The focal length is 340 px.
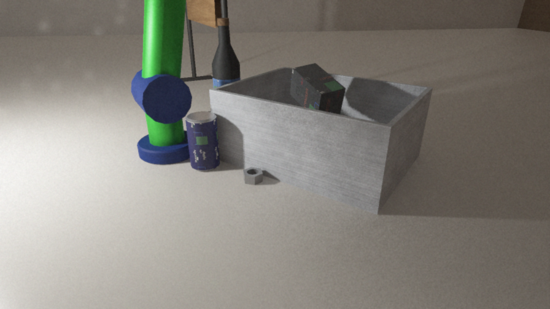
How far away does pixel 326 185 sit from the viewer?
0.663 m

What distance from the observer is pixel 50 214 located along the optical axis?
620 millimetres

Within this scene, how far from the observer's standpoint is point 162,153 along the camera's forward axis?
78.2 cm

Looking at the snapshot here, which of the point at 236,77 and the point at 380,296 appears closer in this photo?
the point at 380,296

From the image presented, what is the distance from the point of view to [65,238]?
562mm

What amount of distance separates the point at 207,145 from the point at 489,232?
554 mm

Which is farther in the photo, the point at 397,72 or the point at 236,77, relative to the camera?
the point at 397,72

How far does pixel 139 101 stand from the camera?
29.68 inches

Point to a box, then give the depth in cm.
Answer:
[317,89], 72.1 cm

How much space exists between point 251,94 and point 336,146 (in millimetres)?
329

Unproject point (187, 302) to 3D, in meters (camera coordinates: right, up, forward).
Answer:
(-0.114, -0.193, 0.447)

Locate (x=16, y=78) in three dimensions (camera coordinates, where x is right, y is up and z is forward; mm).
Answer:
(-1178, 345, 1560)

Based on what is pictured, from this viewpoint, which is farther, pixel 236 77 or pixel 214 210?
pixel 236 77

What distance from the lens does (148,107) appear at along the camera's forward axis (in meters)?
0.732

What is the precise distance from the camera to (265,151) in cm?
72.3

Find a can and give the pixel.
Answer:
(202,140)

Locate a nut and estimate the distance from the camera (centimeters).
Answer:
(253,176), 70.7 centimeters

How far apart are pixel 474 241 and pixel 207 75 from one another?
129.4 cm

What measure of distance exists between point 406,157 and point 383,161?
164 mm

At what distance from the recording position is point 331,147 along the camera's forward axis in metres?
0.625
